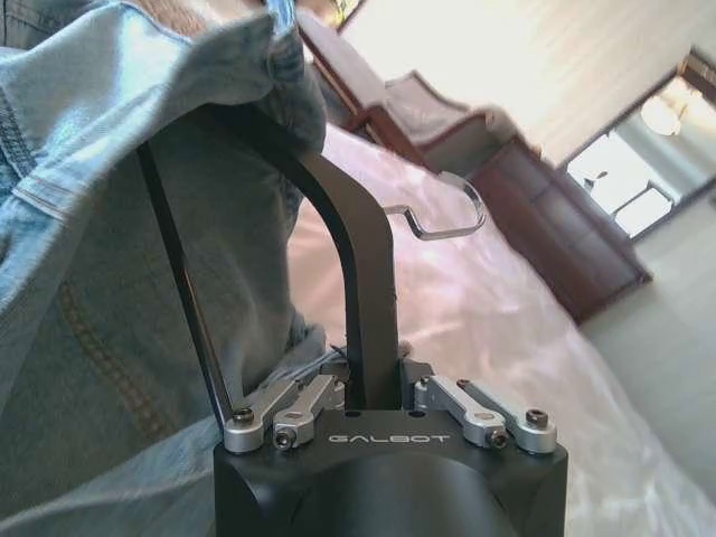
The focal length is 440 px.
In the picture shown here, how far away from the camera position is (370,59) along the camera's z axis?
391.3 cm

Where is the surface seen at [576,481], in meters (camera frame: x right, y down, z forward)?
(0.287, 0.270, 0.553)

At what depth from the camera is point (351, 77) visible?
3.136m

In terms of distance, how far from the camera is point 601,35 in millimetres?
2939

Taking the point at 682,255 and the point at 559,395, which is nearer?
the point at 559,395

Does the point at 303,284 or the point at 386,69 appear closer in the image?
the point at 303,284

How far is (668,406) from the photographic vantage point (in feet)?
8.969

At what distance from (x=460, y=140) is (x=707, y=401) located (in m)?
2.202

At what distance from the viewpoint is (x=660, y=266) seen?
108.82 inches

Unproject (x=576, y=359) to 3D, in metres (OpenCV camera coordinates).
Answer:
(0.504, 0.200, 0.978)

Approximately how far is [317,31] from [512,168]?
1819mm

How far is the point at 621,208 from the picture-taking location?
285.1cm

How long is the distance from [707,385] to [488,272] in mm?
2656

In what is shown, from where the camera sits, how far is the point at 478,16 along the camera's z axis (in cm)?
339.9

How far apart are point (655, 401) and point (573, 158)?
5.500 feet

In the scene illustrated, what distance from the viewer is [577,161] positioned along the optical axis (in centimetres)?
297.0

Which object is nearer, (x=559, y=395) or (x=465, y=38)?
(x=559, y=395)

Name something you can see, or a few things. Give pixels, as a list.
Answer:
- clothes hanger (358, 270)
